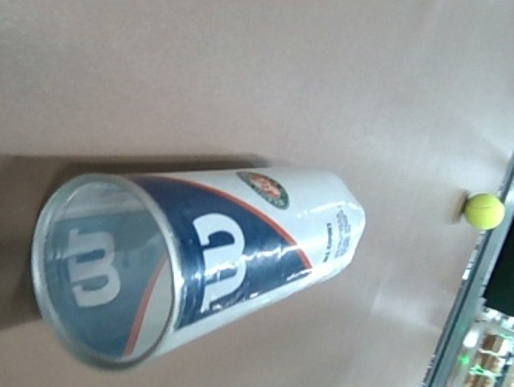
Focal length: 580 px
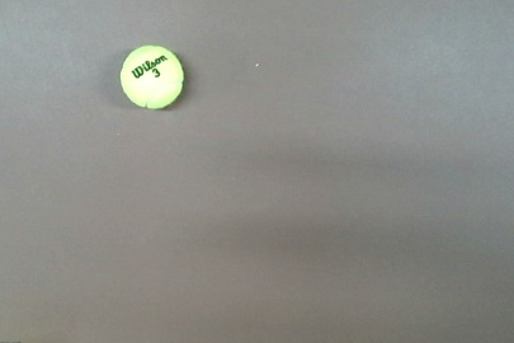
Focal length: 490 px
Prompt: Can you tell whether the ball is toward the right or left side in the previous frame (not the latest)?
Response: Right

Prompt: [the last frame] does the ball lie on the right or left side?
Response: Left

